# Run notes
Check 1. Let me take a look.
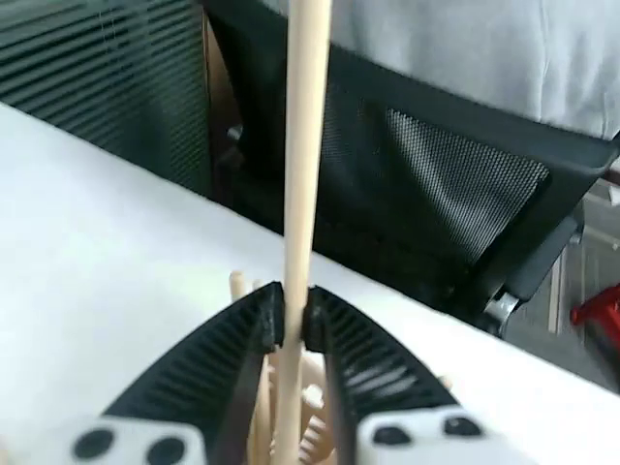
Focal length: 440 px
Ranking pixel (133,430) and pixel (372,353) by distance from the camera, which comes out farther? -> pixel (372,353)
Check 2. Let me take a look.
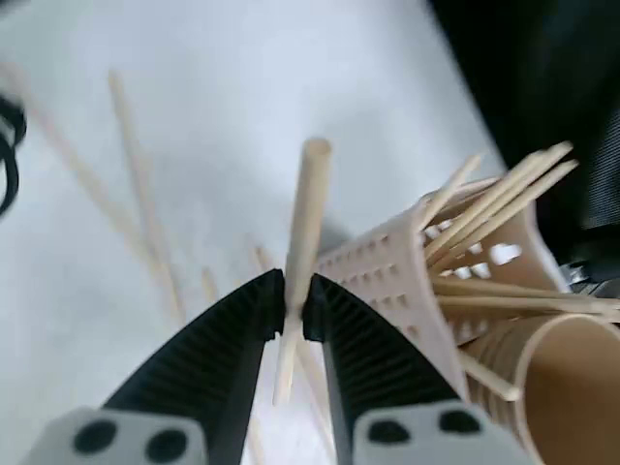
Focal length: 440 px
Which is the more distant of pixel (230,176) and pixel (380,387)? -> pixel (230,176)
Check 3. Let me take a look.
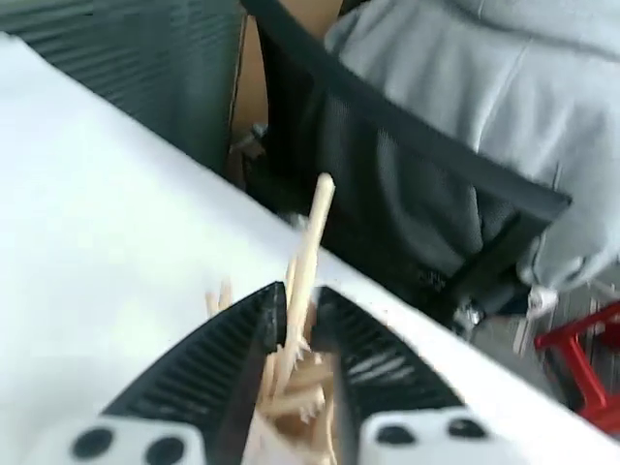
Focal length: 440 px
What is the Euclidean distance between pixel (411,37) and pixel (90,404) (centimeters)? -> 57
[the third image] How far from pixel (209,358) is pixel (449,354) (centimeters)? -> 41
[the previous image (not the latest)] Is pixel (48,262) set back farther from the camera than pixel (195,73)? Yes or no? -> no
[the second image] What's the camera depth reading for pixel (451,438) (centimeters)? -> 7
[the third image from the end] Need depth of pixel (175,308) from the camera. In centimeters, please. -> 38
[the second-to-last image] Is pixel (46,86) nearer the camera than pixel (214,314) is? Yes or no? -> no
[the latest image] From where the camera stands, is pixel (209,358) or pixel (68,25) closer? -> pixel (209,358)
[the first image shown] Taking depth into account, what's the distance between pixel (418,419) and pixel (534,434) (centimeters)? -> 32
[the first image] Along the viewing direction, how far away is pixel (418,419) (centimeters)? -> 8
